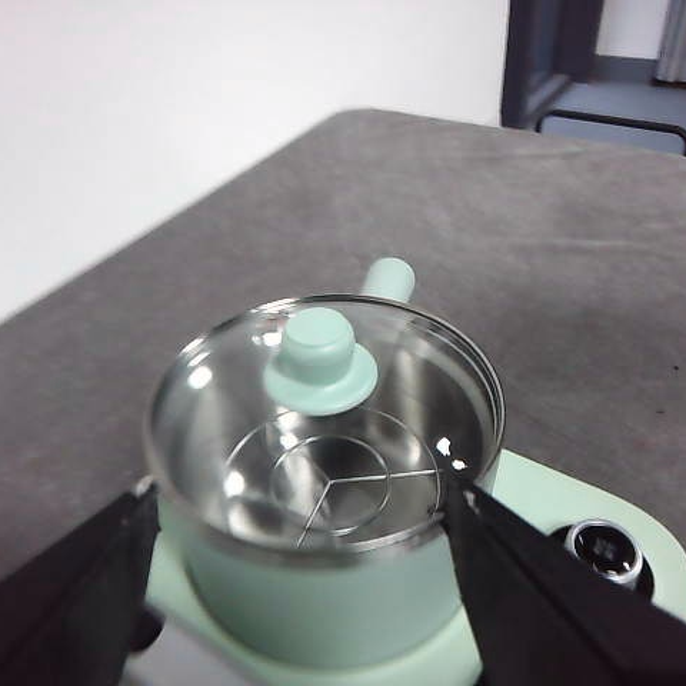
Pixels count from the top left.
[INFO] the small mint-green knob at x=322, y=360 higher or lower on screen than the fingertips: Higher.
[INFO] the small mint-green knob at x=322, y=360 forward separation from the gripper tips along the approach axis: 0.14 m.
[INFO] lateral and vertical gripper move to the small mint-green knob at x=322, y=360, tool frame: 0.01 m right; 0.03 m down.
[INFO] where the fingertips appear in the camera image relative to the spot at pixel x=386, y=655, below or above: Above.
